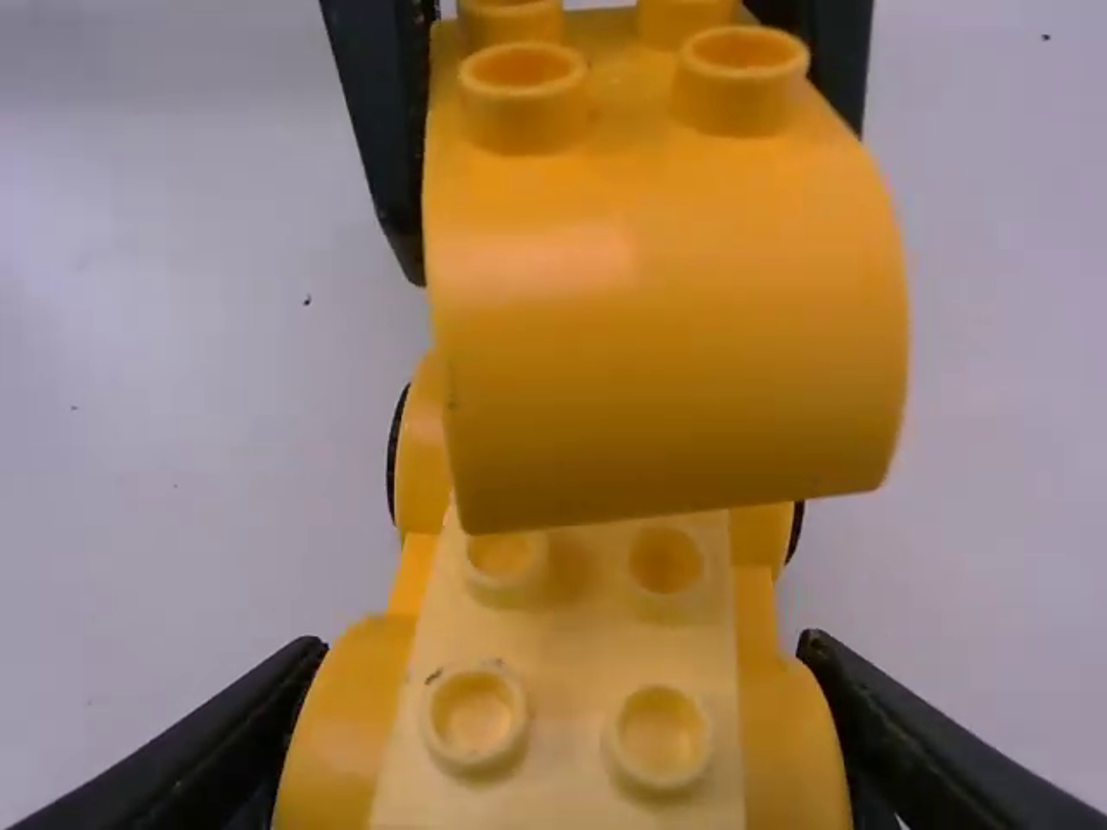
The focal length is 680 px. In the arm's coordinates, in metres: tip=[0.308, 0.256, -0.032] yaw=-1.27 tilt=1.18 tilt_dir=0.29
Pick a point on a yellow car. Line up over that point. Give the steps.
Yellow car: at (580, 694)
Going straight down, the gripper lands at: (560, 671)
Gap right in the image ≈ 0.002 m
Gap up in the image ≈ -0.015 m
Image right, in the arm's axes = (cos(yaw), sin(yaw)) = (cos(-1.27), sin(-1.27)) = (0.296, -0.955)
Image up, in the arm's axes = (-sin(yaw), cos(yaw)) = (0.955, 0.296)
Move = gap right × image right + gap up × image up = 0.002 × (0.296, -0.955) + (-0.015) × (0.955, 0.296) = (-0.014, -0.006) m
Target = tip + move = (0.308, 0.256) + (-0.014, -0.006) = (0.294, 0.250) m
Distance to move = √((-0.014)² + (-0.006)²) = 0.015 m
Lined up before moving (within 0.02 m)? 0.015 < 0.02, so yes
